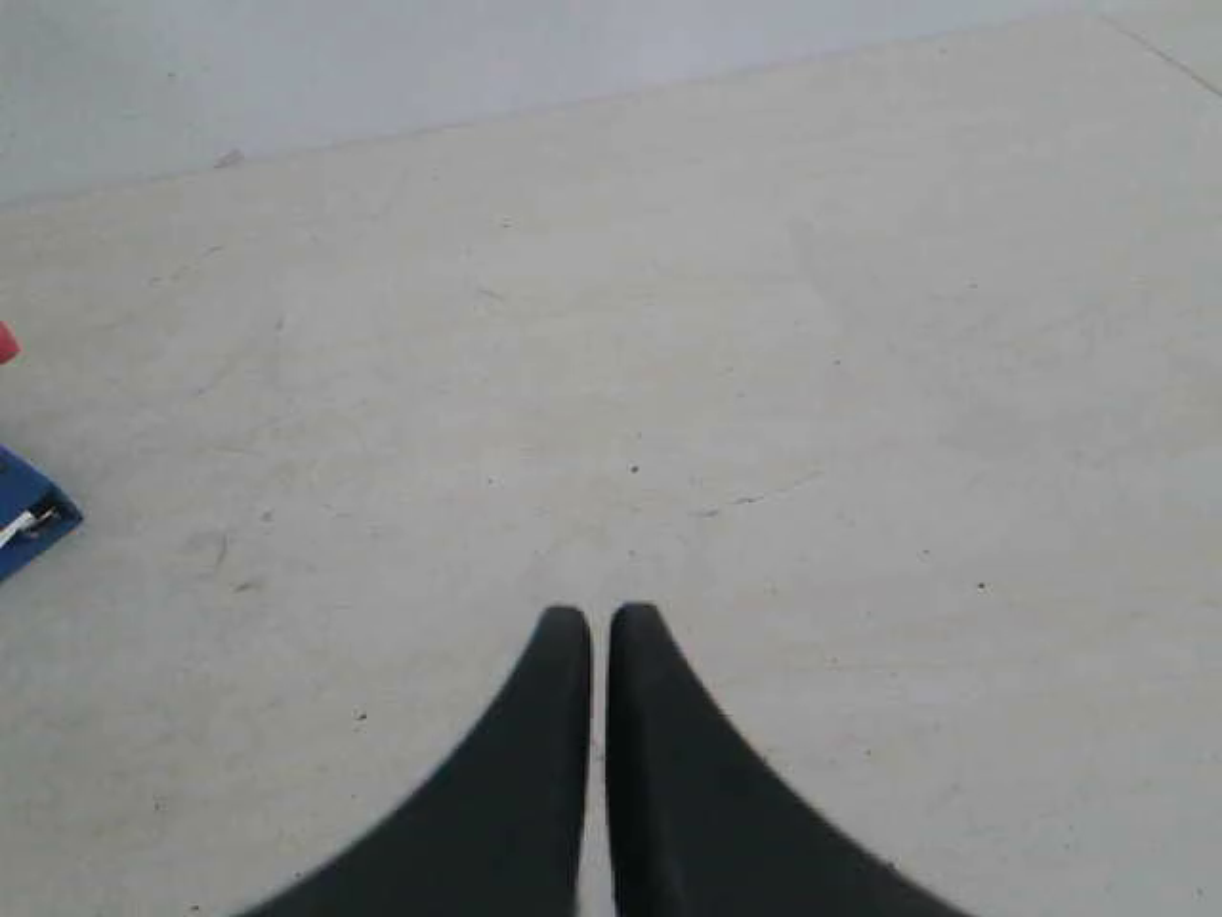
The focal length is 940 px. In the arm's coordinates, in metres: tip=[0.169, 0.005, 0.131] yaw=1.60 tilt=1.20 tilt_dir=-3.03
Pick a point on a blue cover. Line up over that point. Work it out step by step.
Blue cover: pixel (48, 495)
Where the gripper would land: below the image
Offset right in the image: about -0.253 m
Offset up in the image: about 0.196 m
Image right, in the arm's axes = (cos(yaw), sin(yaw)) = (cos(1.60), sin(1.60)) = (-0.029, 1.000)
Image up, in the arm's axes = (-sin(yaw), cos(yaw)) = (-1.000, -0.029)
Move = offset right * image right + offset up * image up = -0.253 * (-0.029, 1.000) + 0.196 * (-1.000, -0.029) = (-0.189, -0.259) m
Goal = tip + move = (0.169, 0.005) + (-0.189, -0.259) = (-0.020, -0.254) m
Length of the move = sqrt((-0.189)^2 + (-0.259)^2) = 0.321 m
Lined up to begin with (within 0.02 m)? 0.321 >= 0.02, so no
